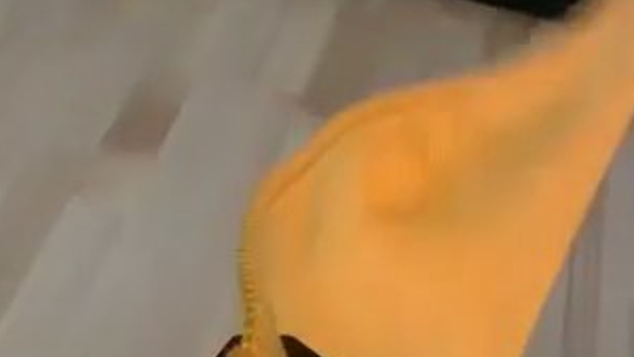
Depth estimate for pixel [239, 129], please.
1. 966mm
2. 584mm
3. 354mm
2.

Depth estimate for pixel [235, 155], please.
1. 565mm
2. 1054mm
1.

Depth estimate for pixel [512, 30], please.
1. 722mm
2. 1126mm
1.

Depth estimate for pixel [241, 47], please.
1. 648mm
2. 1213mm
1.

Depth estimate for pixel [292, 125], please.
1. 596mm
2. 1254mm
1.

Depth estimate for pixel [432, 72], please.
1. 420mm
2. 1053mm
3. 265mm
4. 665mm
4.

